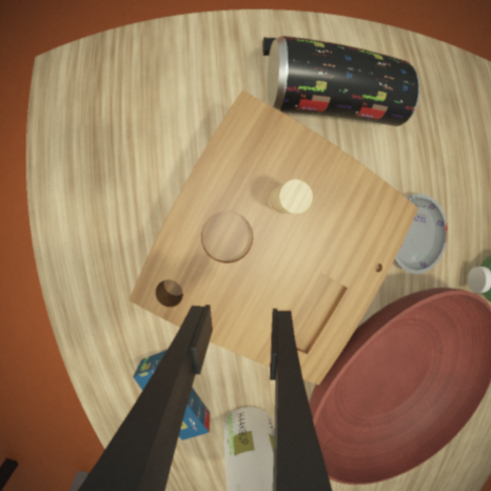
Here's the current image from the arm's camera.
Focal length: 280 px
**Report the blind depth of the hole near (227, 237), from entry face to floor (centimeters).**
0.8 cm

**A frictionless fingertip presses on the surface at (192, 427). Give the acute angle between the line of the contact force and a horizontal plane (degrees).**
90 degrees

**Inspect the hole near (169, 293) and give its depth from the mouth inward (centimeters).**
2.8 cm

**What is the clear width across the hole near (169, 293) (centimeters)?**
1.9 cm

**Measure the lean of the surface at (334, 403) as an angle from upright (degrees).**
64 degrees

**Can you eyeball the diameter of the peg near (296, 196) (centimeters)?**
1.7 cm

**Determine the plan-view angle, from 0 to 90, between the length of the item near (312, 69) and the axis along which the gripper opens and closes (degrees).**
3 degrees

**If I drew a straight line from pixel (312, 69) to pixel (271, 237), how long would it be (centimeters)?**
12.4 cm

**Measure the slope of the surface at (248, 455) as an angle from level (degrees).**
90 degrees

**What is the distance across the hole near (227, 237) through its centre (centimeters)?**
3.3 cm

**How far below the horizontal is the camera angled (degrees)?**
82 degrees

